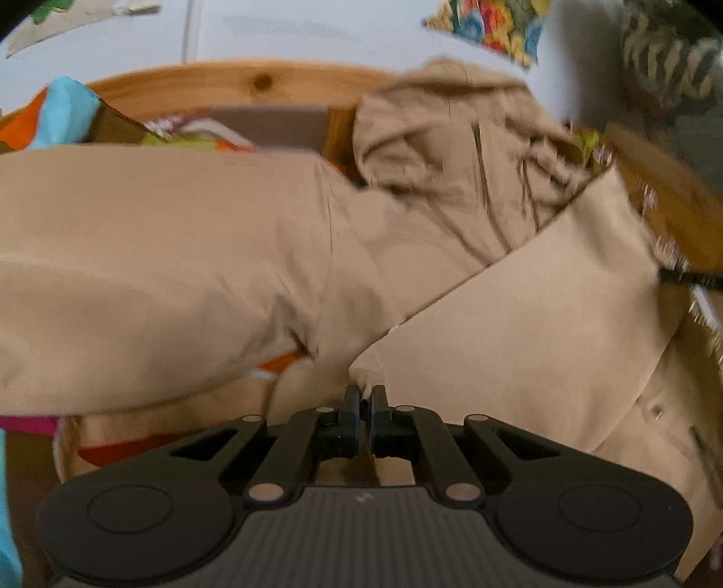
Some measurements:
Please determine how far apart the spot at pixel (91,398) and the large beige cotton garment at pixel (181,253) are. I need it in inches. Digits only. 4.2
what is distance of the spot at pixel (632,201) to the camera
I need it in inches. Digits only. 13.8
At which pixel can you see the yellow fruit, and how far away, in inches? not in view
